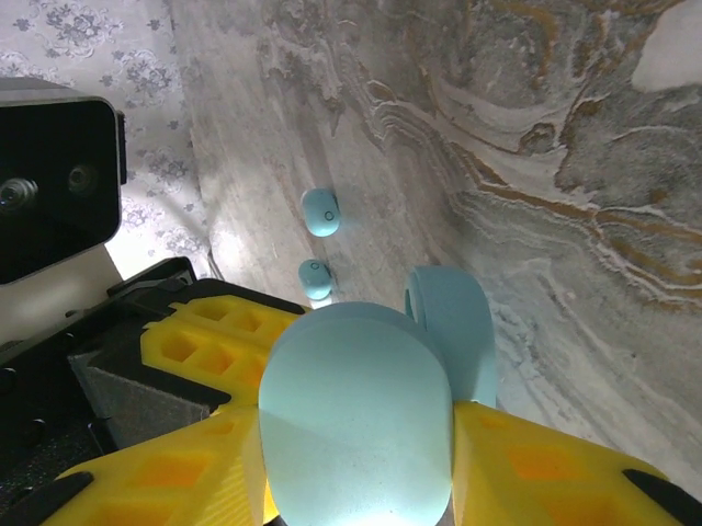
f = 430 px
how far between pixel <184, 481> and pixel <650, 455>
Report lengths in m.
Answer:
0.091 m
How far does pixel <74, 304> lie from the point of view of this shot, in m?
Answer:
0.136 m
I want to know how far pixel <184, 481> is from the camera. Report lengths in m.
Answer:
0.072 m
How far is pixel <397, 278> from where the picture was taken, in m?
Answer:
0.162 m
how far apart pixel <397, 278> and pixel <543, 320>
Report lengths in m.
Answer:
0.066 m
Give me the range from the camera to pixel <416, 86>. Report lengths in m.
Answer:
0.125 m
Let me know whether pixel <543, 320> is farther from the camera than 0.2 m. True or false?
Answer:
false
As seen in the photo, which lies farther from the camera: pixel <534, 327> or pixel <650, 455>?
Answer:
pixel <534, 327>
